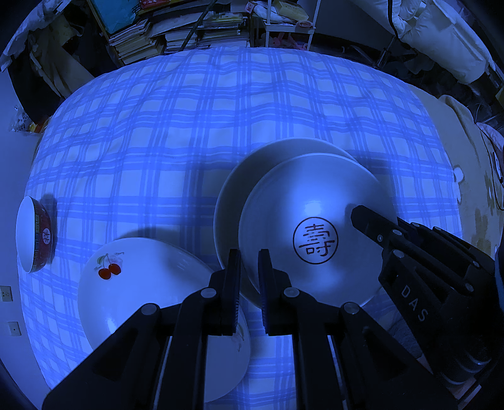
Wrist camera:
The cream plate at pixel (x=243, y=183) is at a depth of 5.8 inches.
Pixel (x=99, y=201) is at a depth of 7.4 inches.
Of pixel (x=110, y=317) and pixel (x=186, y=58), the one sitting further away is pixel (x=186, y=58).
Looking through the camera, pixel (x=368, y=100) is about 9.1 inches away.
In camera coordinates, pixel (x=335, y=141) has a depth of 8.3 inches.
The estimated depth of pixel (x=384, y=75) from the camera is 10.3 inches.
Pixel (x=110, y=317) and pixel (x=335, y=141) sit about 13.4 inches from each other.
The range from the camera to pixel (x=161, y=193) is 7.5 inches.
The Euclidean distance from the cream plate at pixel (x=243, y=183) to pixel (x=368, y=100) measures 10.1 inches.
